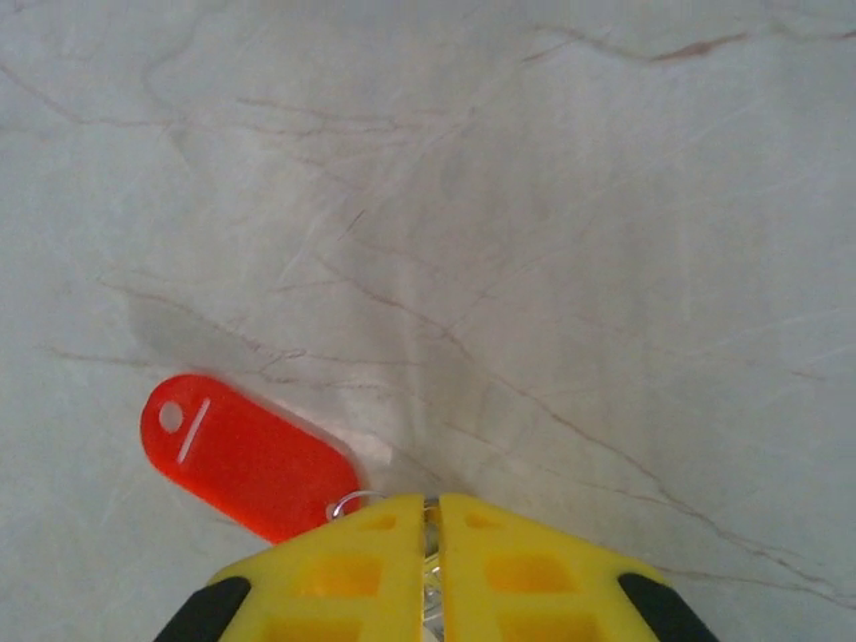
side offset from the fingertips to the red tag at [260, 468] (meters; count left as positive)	0.033
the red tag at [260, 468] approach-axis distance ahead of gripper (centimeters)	1.1
